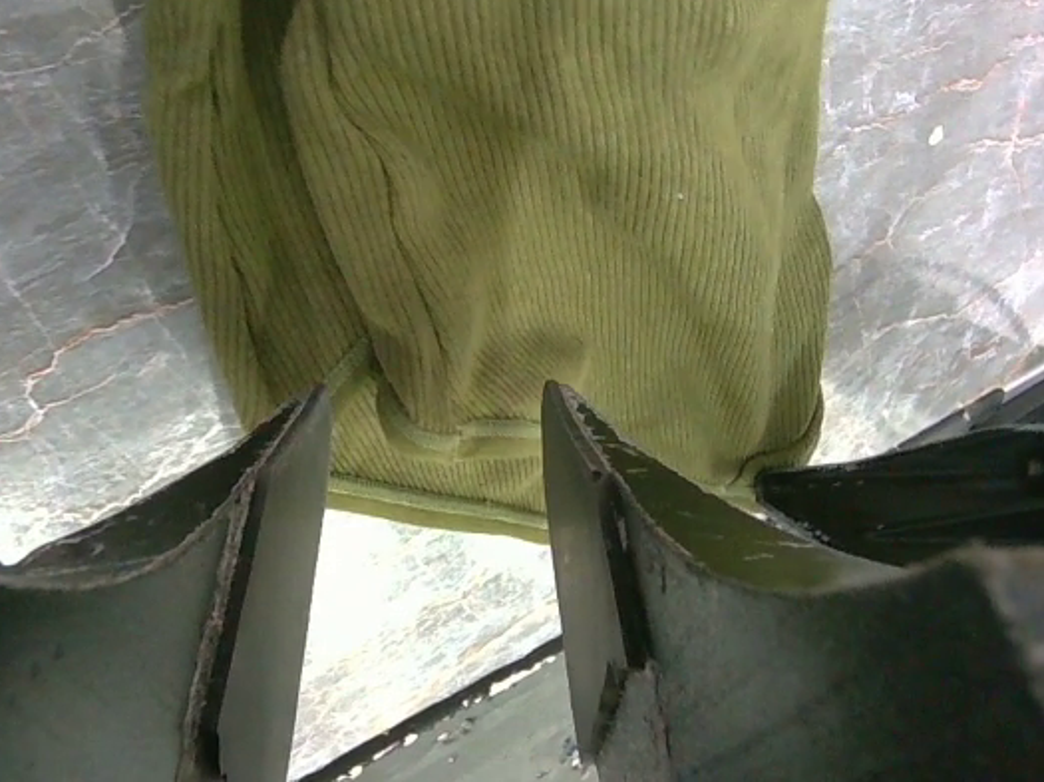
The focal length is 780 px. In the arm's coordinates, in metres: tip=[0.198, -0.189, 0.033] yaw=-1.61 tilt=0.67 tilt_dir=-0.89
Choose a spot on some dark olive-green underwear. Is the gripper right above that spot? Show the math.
Dark olive-green underwear: pixel (492, 166)
Where the gripper would land: (405, 378)
Error right in the image ≈ 0.017 m
Error up in the image ≈ 0.042 m
Image right, in the arm's axes = (cos(yaw), sin(yaw)) = (cos(-1.61), sin(-1.61)) = (-0.039, -0.999)
Image up, in the arm's axes = (-sin(yaw), cos(yaw)) = (0.999, -0.039)
Move = error right · image right + error up · image up = 0.017 · (-0.039, -0.999) + 0.042 · (0.999, -0.039) = (0.041, -0.019) m
Goal = tip + move = (0.198, -0.189) + (0.041, -0.019) = (0.239, -0.208) m
Distance to move = √(0.041² + (-0.019)²) = 0.045 m
Lined up (within 0.02 m)? 0.045 ≥ 0.02, so no
